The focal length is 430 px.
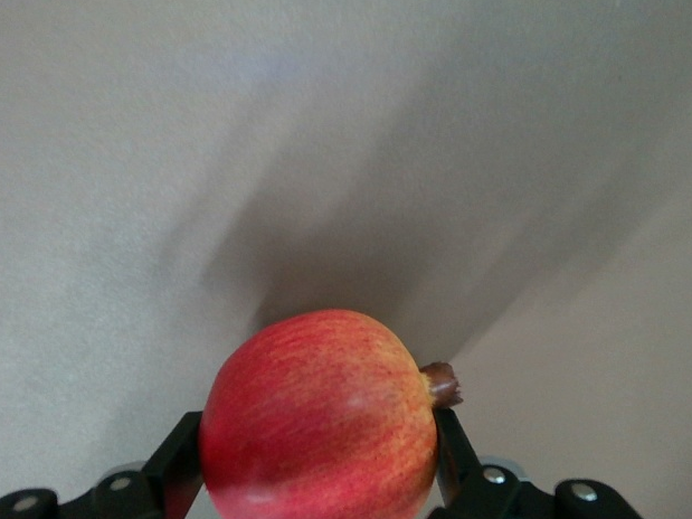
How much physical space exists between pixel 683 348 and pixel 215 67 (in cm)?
23.0

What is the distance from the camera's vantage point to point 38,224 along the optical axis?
0.485 feet

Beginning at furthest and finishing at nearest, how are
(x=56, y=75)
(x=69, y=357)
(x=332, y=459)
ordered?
(x=69, y=357) > (x=56, y=75) > (x=332, y=459)

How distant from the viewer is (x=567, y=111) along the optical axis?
0.510 ft

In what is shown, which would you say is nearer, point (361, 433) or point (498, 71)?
point (361, 433)

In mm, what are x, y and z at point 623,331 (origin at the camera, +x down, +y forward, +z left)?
(32, 189, -123)

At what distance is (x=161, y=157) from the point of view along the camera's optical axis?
0.145 metres

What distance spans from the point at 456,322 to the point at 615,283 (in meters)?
0.071

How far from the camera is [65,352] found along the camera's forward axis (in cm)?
16.5

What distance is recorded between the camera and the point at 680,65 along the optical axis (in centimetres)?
15.4

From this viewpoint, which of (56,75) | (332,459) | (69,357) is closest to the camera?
(332,459)

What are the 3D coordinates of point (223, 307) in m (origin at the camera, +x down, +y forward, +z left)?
(0.018, 0.164, 0.047)

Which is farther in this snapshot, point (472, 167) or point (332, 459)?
point (472, 167)

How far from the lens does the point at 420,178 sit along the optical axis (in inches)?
6.18

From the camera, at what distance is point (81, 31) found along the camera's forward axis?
13.2 centimetres

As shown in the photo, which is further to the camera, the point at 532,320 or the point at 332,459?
the point at 532,320

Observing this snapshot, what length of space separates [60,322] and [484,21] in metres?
0.185

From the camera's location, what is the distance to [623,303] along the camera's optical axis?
7.25 inches

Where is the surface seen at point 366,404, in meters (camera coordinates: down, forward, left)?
(0.040, 0.119, -0.006)

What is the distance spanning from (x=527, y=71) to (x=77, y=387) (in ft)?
0.677

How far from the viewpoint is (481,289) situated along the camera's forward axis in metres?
0.173

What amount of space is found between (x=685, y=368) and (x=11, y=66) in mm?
292

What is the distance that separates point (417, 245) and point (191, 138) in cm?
8.8
